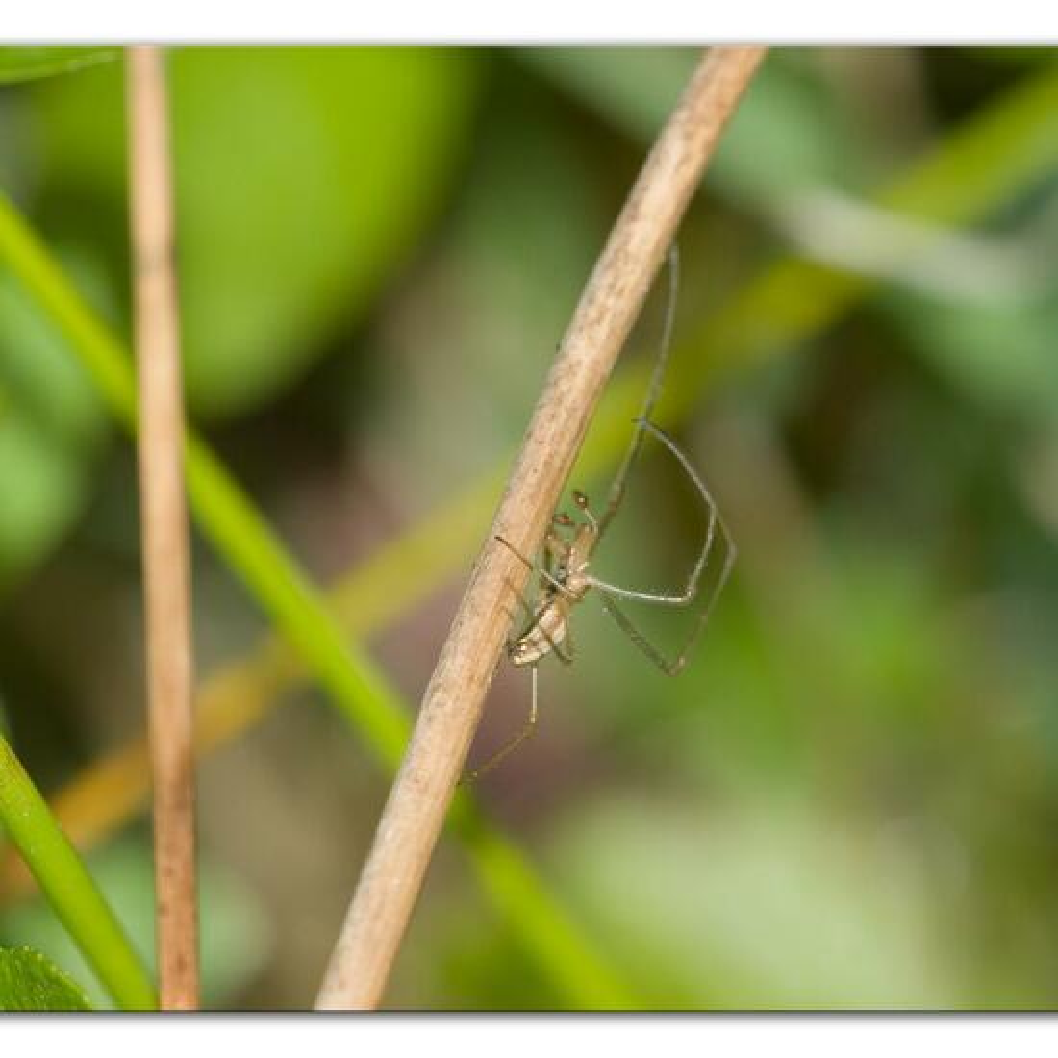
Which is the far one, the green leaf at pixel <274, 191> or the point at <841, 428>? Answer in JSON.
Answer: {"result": "point at <841, 428>"}
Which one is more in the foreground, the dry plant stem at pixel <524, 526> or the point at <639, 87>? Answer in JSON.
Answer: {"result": "dry plant stem at pixel <524, 526>"}
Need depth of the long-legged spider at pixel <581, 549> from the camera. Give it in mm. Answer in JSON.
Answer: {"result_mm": 126}
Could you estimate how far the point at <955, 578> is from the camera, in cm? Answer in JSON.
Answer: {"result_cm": 17.1}
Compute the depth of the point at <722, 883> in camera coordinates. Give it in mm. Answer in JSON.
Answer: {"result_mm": 154}
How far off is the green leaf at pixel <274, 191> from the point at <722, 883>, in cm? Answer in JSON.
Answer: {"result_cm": 4.9}
